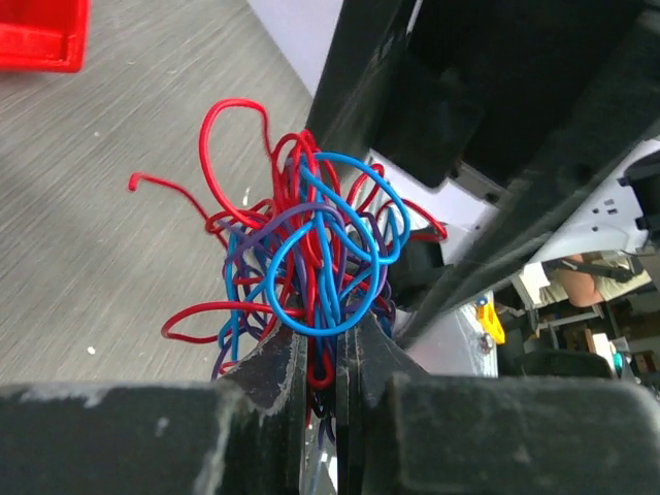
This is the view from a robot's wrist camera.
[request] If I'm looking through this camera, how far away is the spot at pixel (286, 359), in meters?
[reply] That's 0.089 m.
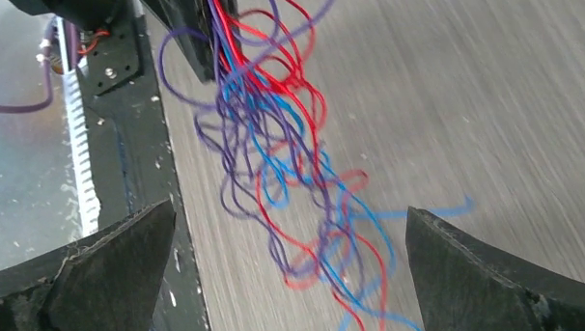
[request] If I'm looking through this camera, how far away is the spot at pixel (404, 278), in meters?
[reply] That's 0.297 m.
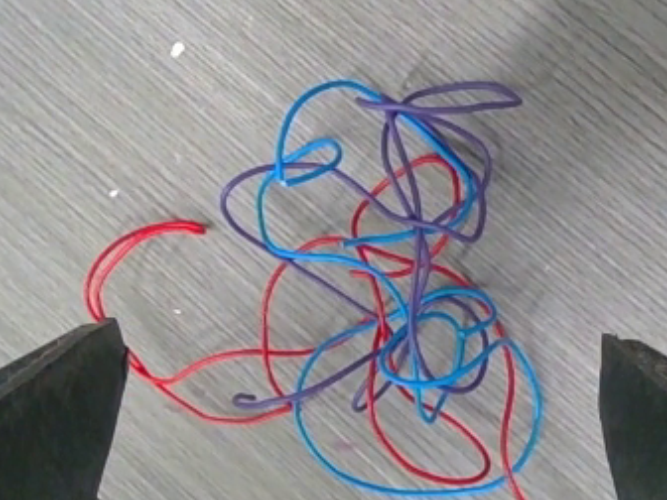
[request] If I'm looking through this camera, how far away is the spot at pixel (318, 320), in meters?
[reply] That's 0.302 m.
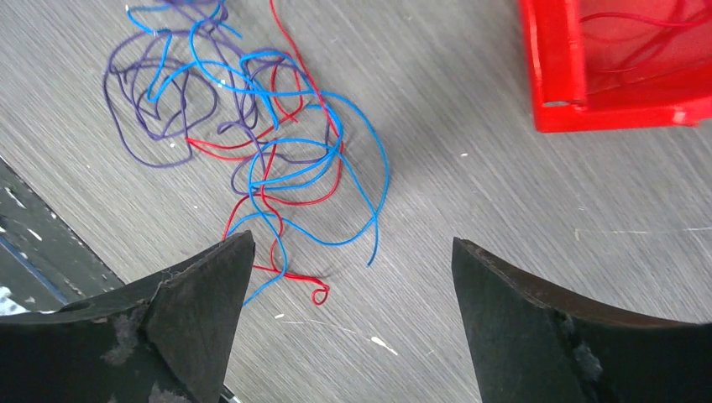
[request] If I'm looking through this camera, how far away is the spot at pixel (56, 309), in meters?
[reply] That's 0.329 m.
